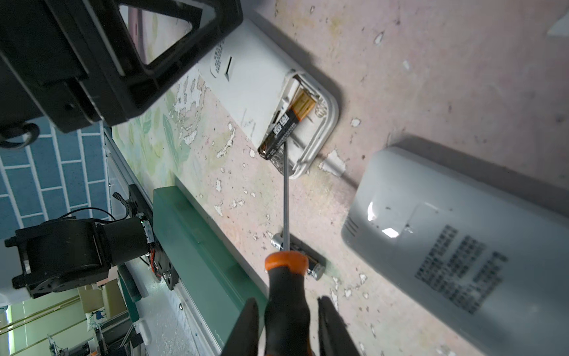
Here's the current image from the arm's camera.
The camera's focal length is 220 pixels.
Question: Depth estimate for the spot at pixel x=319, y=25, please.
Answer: about 12.2 centimetres

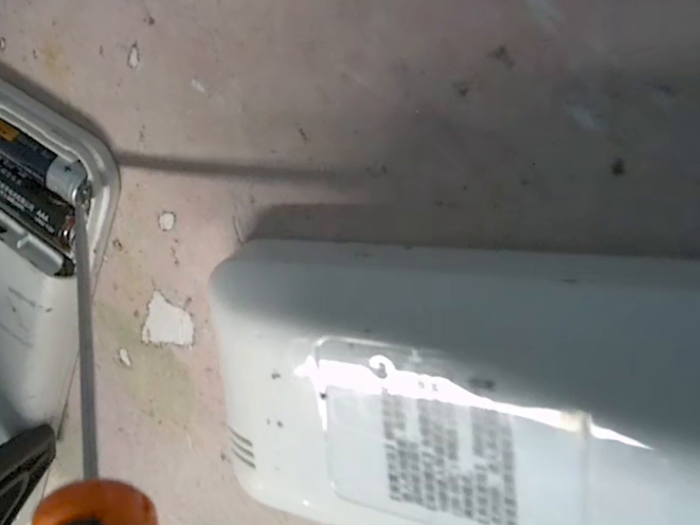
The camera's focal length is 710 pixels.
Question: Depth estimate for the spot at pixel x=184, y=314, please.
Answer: about 17.0 centimetres

